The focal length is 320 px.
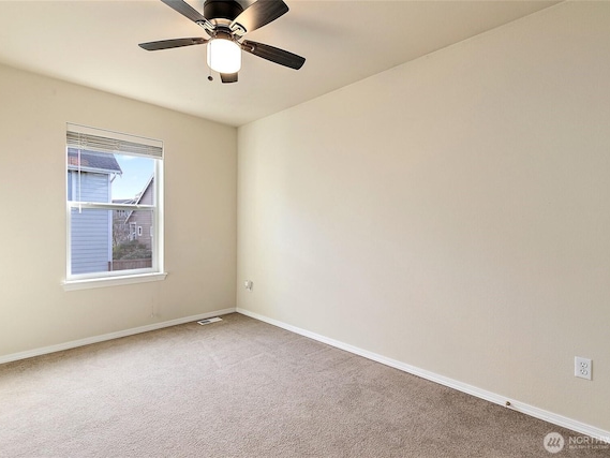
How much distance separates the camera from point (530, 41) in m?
2.08

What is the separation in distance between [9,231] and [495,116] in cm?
397

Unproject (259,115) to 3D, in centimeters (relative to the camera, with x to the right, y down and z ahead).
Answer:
(-55, -138, 392)

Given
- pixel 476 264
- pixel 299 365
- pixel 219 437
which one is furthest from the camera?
pixel 299 365

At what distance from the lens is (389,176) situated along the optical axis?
280 cm

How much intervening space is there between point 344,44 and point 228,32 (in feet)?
2.90

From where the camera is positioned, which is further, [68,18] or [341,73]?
[341,73]

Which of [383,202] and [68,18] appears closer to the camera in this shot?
[68,18]

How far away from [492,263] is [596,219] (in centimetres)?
60

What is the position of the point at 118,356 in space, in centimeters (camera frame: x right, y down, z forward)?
(-170, 116, 291)

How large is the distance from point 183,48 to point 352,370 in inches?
113

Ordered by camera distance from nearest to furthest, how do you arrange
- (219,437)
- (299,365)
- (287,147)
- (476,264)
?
1. (219,437)
2. (476,264)
3. (299,365)
4. (287,147)

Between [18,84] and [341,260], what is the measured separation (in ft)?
10.7

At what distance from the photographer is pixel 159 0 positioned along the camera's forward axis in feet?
6.26

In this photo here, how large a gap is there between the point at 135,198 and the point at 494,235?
3.53 metres

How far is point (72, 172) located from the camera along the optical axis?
3.13m

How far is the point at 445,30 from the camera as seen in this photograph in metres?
2.24

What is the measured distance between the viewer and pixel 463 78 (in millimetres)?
2370

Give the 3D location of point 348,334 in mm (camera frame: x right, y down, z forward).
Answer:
(421, 1011, 3114)

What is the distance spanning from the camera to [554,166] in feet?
6.56

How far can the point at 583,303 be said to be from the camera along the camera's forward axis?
191 cm

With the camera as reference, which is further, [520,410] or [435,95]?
[435,95]

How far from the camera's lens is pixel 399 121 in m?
2.73
